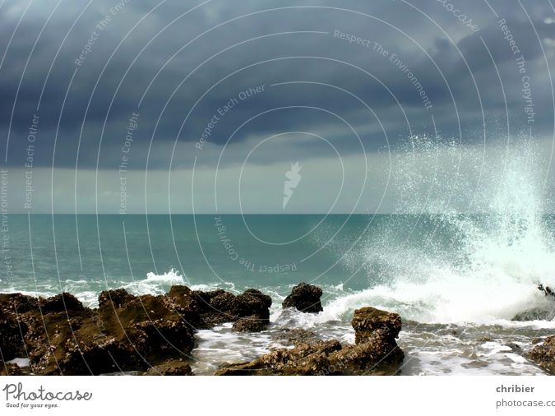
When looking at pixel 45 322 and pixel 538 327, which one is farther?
pixel 538 327

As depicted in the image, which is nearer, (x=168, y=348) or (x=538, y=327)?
(x=168, y=348)

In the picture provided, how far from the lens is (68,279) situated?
38286mm

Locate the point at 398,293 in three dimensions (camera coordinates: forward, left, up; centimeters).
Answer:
(2849, -763, -537)

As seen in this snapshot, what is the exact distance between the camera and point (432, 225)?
78.7 meters

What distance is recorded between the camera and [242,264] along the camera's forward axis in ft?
173

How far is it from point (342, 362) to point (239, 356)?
4092 millimetres

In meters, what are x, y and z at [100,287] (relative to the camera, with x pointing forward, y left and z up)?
(34.25, 13.13, -5.91)

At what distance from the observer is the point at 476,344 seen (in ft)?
51.3

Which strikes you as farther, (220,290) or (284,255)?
(284,255)

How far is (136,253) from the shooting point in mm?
62475

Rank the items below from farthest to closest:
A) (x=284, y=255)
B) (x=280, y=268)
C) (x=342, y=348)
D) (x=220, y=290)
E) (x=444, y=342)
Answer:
(x=284, y=255) → (x=280, y=268) → (x=220, y=290) → (x=444, y=342) → (x=342, y=348)

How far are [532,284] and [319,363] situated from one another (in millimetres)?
16521

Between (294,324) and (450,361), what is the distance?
7.65 m

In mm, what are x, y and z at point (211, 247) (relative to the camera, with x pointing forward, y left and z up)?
(72218, 10365, -6310)

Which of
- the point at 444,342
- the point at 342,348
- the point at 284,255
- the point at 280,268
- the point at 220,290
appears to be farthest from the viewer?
the point at 284,255

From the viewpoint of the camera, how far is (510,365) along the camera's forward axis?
1320cm

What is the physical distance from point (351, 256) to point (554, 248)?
3222 cm

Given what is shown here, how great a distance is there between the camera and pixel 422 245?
5245 cm

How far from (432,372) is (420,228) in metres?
60.7

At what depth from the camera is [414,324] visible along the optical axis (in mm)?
19393

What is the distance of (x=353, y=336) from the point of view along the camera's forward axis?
17.7 metres

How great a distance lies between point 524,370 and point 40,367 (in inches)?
530
